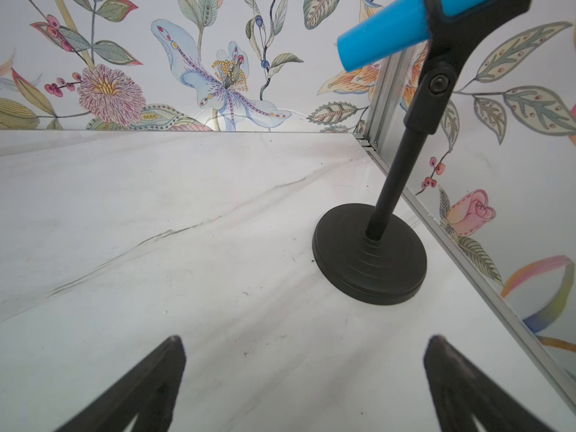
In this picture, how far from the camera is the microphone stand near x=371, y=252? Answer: 23.7 centimetres.
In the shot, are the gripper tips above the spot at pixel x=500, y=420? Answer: Yes.
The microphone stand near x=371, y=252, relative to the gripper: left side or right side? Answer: Right.
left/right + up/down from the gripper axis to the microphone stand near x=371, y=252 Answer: Right 6.4 centimetres / down 5.0 centimetres.
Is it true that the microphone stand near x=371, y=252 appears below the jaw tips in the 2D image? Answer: No.
